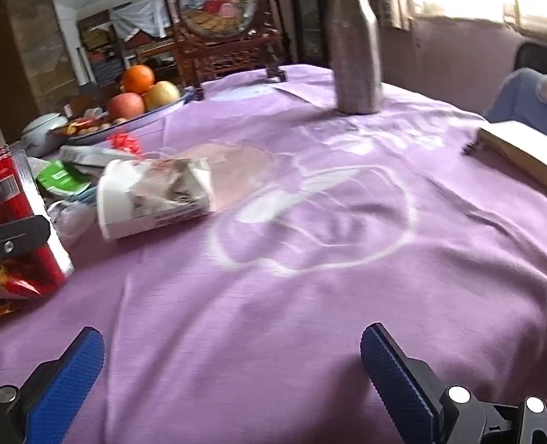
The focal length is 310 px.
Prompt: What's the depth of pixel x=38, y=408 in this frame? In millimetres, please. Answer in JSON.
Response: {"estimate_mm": 52}

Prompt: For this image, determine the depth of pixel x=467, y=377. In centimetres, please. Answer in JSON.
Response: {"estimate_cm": 9.8}

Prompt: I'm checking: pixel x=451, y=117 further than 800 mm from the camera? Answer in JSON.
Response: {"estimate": false}

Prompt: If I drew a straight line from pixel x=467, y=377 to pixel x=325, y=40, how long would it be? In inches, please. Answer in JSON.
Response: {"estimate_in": 78.6}

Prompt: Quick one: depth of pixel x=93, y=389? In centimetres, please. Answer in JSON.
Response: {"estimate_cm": 10.3}

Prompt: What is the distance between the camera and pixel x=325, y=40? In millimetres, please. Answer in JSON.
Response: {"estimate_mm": 1688}

